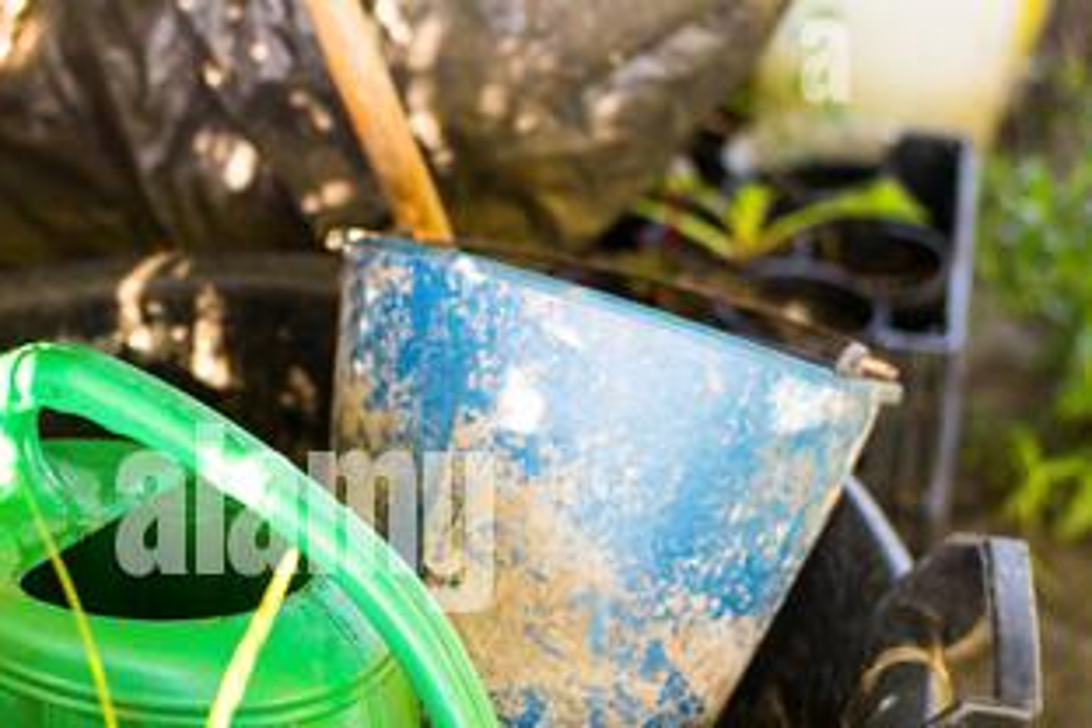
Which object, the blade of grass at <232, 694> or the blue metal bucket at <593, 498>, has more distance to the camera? blue metal bucket
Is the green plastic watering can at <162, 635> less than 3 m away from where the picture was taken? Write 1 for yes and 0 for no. 1
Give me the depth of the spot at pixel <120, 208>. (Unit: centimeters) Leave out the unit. 200.3
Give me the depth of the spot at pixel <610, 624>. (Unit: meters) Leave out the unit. 1.662
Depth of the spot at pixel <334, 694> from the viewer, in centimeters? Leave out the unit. 141.9
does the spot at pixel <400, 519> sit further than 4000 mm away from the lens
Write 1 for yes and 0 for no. 0
